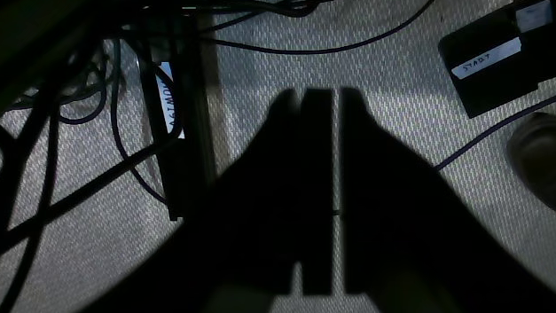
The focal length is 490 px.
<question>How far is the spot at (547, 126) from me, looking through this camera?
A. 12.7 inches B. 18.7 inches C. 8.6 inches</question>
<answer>B</answer>
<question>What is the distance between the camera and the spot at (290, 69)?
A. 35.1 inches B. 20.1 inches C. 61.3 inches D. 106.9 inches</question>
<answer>B</answer>
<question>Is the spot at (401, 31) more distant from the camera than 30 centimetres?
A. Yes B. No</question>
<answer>A</answer>
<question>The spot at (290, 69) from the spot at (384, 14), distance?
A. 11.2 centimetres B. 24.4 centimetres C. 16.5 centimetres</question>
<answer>A</answer>
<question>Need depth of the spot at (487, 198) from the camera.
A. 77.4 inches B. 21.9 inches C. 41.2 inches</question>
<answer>B</answer>
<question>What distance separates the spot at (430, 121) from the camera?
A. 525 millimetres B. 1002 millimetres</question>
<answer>A</answer>
